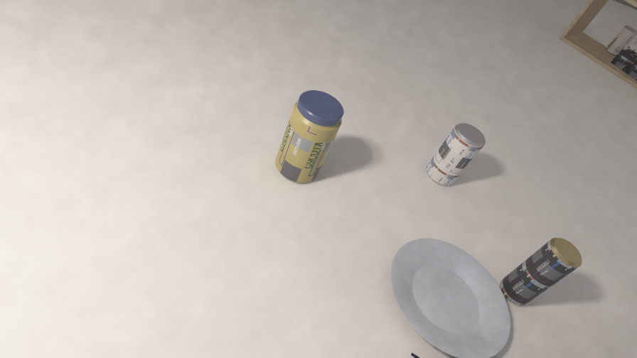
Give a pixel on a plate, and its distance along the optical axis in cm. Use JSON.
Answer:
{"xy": [450, 298], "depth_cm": 66.2}

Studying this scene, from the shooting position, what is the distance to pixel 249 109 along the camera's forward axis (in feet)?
2.728

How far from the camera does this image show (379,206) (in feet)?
2.497

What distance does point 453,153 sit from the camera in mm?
807

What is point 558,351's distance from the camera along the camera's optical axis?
665 millimetres

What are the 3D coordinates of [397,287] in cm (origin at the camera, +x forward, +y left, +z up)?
(62.9, -12.0, -16.4)

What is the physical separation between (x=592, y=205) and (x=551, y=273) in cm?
48.6

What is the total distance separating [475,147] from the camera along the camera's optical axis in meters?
0.786

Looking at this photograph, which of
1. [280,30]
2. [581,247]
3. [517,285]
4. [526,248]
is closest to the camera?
[517,285]

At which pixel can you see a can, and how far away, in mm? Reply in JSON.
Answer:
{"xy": [540, 271], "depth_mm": 643}

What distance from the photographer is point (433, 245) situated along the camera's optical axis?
714 mm

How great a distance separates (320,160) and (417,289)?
261 mm

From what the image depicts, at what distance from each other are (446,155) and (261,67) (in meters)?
0.453

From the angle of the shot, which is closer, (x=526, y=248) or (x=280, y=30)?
(x=526, y=248)

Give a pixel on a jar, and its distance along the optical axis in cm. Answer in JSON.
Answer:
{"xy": [308, 136], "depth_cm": 65.4}

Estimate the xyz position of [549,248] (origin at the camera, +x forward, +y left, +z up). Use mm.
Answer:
(630, -351, -105)

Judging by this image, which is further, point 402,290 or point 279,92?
point 279,92

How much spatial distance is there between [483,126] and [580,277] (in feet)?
1.468

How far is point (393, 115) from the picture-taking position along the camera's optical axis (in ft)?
3.252

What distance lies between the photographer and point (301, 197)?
2.345 feet
